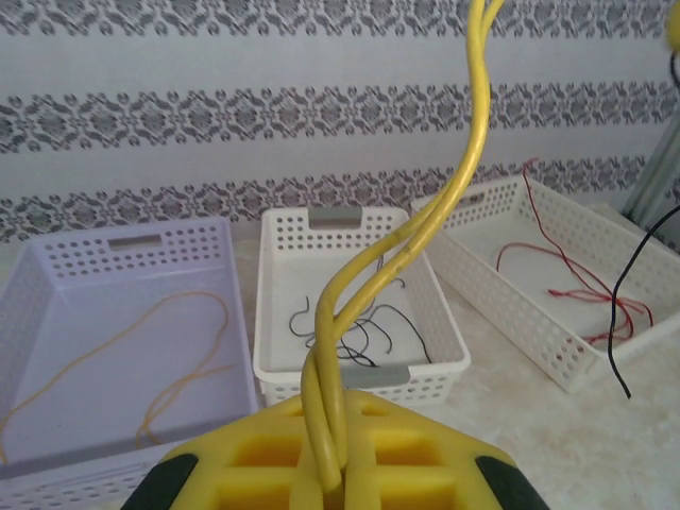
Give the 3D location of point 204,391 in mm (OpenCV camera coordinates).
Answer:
(-139, 144, 452)

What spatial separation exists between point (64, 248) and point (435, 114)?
55.4 centimetres

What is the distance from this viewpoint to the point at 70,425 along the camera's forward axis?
41.5 centimetres

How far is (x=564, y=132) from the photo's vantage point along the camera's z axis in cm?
70.5

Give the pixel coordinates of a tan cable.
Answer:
(159, 305)

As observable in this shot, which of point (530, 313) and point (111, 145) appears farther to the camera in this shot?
point (111, 145)

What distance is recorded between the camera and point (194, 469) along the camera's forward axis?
2.40 inches

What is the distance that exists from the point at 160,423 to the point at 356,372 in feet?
0.683

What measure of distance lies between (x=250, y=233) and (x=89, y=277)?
0.238 m

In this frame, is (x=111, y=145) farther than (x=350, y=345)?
Yes

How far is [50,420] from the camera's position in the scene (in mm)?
419

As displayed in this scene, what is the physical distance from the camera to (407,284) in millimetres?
588

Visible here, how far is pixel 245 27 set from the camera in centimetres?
50.5

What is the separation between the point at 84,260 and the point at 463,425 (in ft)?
1.694

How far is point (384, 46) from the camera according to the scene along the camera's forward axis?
1.825 ft

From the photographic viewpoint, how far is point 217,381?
18.23 inches

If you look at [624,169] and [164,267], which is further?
[624,169]

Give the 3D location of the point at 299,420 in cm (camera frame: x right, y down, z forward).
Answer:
(-0.6, 3.0, 7.7)
